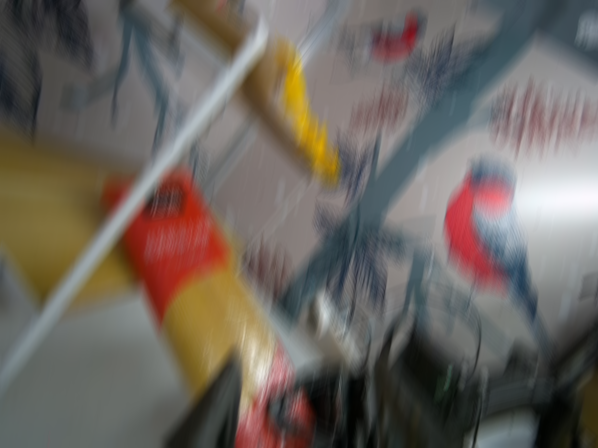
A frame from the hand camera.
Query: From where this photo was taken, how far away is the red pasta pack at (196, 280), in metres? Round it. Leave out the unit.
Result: 0.22
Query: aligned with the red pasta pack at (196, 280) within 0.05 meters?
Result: no
